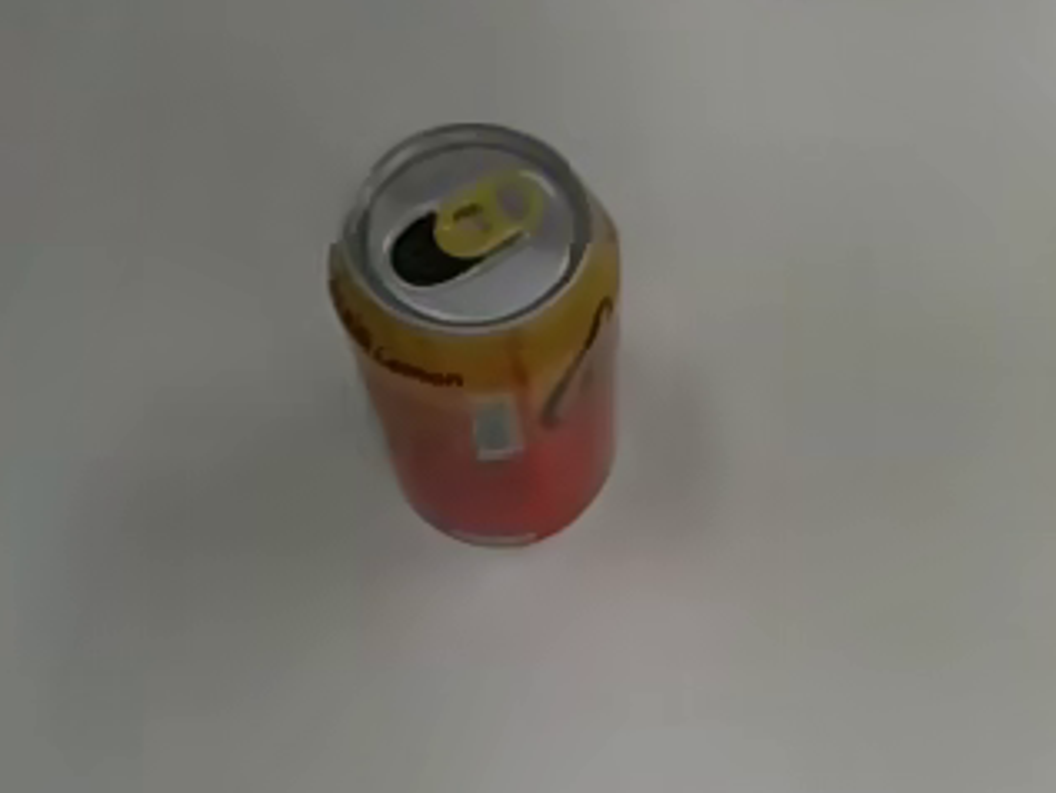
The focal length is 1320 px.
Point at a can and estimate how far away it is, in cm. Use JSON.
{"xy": [481, 331], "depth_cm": 27.5}
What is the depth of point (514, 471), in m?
0.33
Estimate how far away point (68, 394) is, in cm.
38.3
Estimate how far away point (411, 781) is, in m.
0.35
